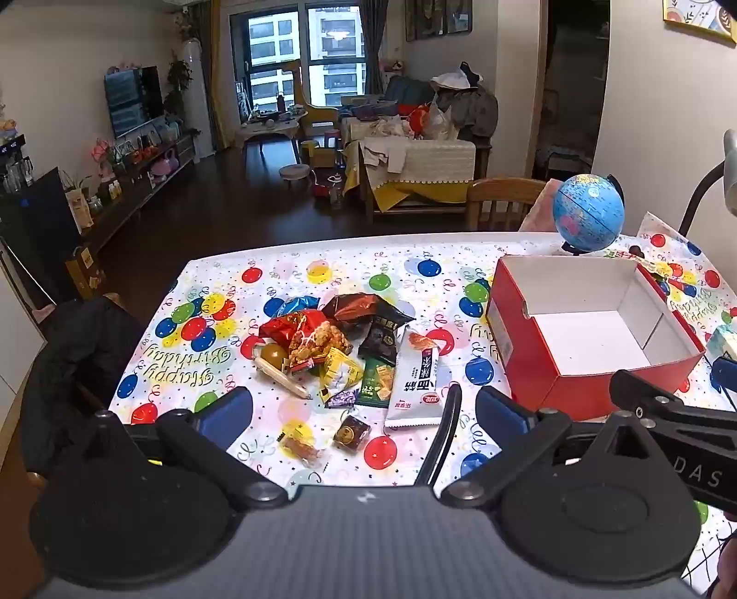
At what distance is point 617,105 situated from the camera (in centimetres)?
82.2

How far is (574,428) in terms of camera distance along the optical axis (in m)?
0.085

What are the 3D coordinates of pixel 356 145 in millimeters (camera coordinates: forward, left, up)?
(2049, 51, 1035)

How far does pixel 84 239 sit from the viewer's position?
1765 millimetres

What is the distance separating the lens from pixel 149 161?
2.703 m

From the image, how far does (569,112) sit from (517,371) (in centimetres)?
410.0

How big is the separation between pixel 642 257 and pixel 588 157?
2873 mm

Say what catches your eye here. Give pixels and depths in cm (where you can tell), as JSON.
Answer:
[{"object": "wooden chair", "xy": [502, 203]}, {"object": "balloon-print tablecloth", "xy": [286, 281], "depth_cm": 59.2}, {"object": "green packet", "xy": [377, 385], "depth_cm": 41.0}, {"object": "long white packet", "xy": [415, 383], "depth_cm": 37.9}, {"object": "dark brown bag", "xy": [364, 311], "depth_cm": 44.8}]

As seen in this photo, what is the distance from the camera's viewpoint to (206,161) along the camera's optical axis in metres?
3.801

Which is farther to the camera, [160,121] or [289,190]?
[160,121]

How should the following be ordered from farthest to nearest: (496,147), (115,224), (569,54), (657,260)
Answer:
1. (569,54)
2. (115,224)
3. (496,147)
4. (657,260)

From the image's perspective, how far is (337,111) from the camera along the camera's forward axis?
13.228ft

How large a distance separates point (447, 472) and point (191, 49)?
16.315 feet

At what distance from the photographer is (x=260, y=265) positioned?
635 millimetres

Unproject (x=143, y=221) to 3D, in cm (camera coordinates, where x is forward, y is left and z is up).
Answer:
(256.4, 199.0, 76.7)

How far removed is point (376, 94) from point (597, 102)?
9.403ft

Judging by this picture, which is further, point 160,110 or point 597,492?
point 160,110

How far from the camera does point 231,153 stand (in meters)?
3.990
